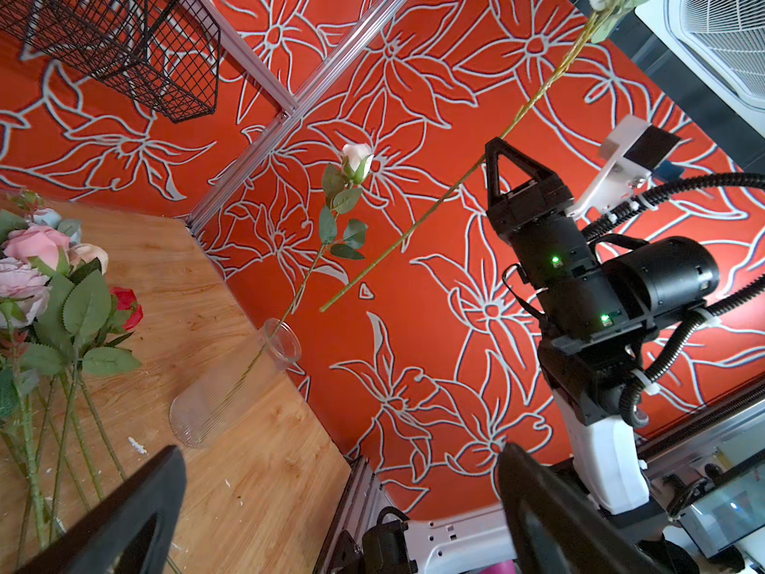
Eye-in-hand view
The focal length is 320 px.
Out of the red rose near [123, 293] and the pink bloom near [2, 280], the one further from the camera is the red rose.
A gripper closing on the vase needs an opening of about 74 millimeters.
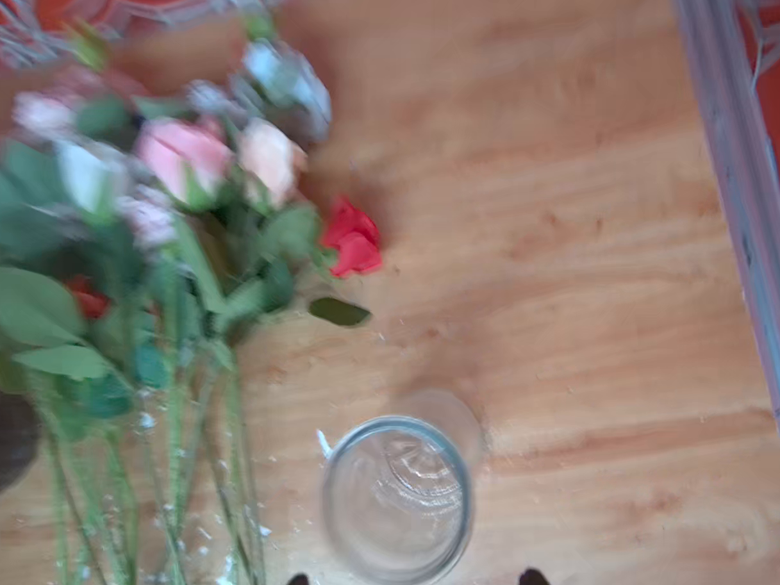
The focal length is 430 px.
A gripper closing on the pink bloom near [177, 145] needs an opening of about 66 millimeters.
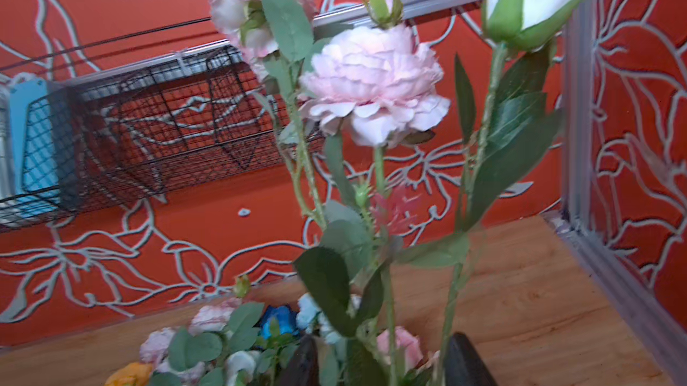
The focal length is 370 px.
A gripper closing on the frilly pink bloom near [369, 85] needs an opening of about 68 millimeters.
